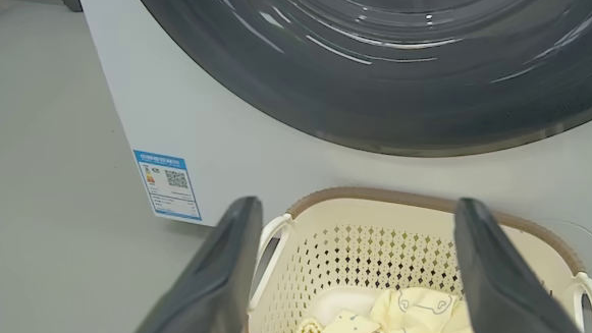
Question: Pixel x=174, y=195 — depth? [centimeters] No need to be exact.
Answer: 63 cm

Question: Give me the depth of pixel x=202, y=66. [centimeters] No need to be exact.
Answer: 45 cm

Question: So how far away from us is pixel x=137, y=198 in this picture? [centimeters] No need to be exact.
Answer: 74 cm

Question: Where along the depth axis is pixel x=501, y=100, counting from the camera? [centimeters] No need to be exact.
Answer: 37 cm

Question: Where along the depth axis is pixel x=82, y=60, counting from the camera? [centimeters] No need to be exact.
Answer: 107 cm

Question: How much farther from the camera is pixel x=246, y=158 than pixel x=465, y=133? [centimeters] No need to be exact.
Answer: 15 cm

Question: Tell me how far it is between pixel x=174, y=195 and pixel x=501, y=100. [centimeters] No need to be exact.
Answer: 41 cm

